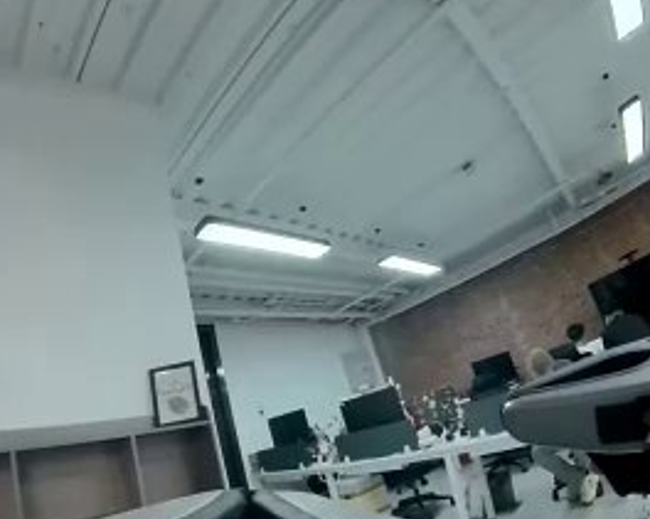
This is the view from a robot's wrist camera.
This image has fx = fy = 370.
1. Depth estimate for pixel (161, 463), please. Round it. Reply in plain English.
Along the camera's viewing axis, pixel (161, 463) is 3 feet out.
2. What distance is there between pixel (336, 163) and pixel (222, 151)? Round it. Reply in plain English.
Pixel (222, 151) lies at a distance from pixel (336, 163) of about 3 feet.
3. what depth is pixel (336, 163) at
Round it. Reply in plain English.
Pixel (336, 163) sits 10 feet from the camera.
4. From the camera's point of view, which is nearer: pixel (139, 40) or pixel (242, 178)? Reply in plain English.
Checking pixel (139, 40) against pixel (242, 178), the one with less depth is pixel (139, 40).
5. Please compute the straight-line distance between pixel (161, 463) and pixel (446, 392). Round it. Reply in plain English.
As the crow flies, pixel (161, 463) to pixel (446, 392) is 8 feet.
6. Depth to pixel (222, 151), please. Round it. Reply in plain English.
Judging by eye, pixel (222, 151) is 8 feet from the camera.
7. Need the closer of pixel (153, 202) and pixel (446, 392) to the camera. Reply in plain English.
From the camera's viewpoint, the closer of pixel (153, 202) and pixel (446, 392) is pixel (153, 202).
